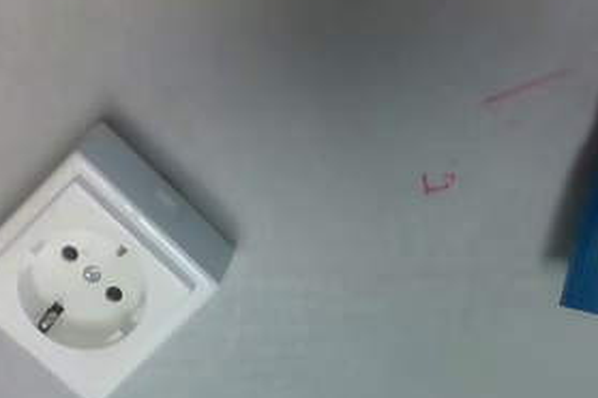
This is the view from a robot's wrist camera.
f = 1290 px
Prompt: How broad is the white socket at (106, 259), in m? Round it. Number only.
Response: 0.06

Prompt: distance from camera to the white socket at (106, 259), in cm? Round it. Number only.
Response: 34

